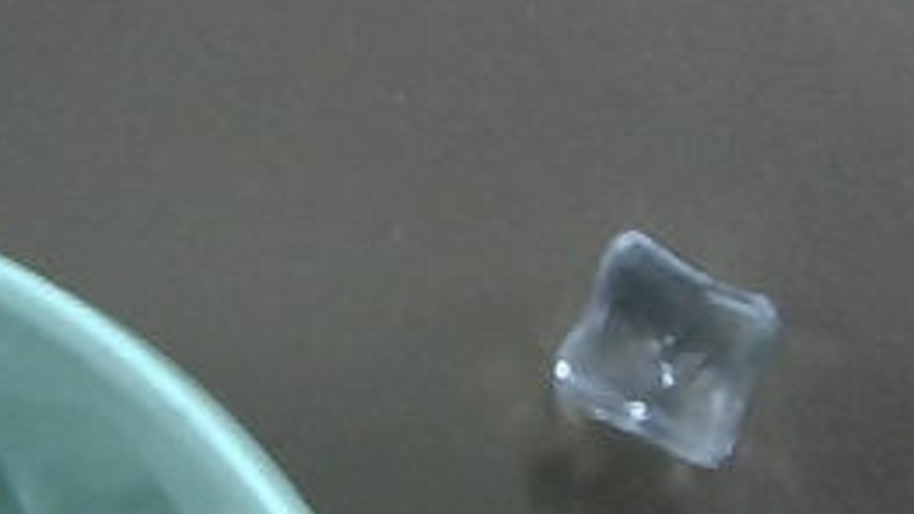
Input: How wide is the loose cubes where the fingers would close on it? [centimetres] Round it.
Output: 2 centimetres
